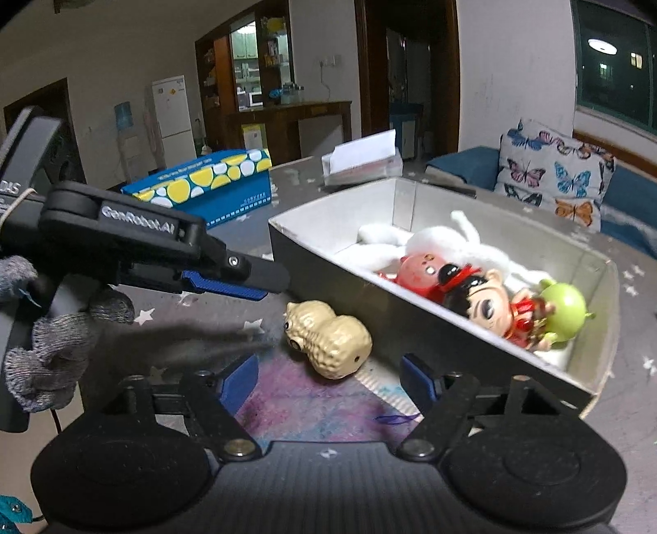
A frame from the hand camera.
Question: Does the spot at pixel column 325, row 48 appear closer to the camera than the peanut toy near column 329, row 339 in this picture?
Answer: Nope.

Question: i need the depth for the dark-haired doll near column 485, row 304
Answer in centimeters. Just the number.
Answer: 18.5

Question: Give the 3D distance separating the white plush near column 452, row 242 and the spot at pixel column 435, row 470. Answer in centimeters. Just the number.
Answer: 24.6

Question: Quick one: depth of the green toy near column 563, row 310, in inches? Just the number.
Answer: 7.4

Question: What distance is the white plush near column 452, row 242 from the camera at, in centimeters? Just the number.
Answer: 26.3

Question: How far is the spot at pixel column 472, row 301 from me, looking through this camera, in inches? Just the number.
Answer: 7.4

